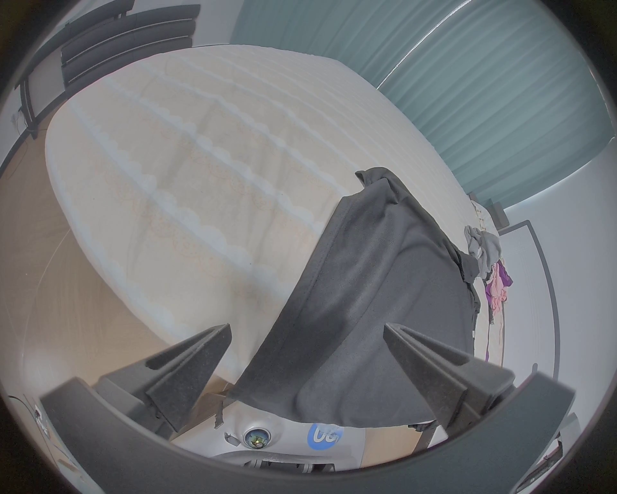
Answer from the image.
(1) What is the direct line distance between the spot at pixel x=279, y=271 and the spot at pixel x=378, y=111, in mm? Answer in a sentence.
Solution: A string stretched from the spot at pixel x=279, y=271 to the spot at pixel x=378, y=111 would measure 717 millimeters.
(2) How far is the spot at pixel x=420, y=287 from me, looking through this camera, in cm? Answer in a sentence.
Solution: The depth of the spot at pixel x=420, y=287 is 23.6 centimeters.
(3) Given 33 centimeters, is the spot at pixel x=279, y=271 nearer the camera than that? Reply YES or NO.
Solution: YES
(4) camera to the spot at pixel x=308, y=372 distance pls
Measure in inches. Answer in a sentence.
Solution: The camera sees the spot at pixel x=308, y=372 at a depth of 5.0 inches.
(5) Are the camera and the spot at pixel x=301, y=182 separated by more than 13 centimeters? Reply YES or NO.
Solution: YES
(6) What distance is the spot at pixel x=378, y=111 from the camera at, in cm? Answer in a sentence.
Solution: The estimated depth of the spot at pixel x=378, y=111 from the camera is 50.5 centimeters.
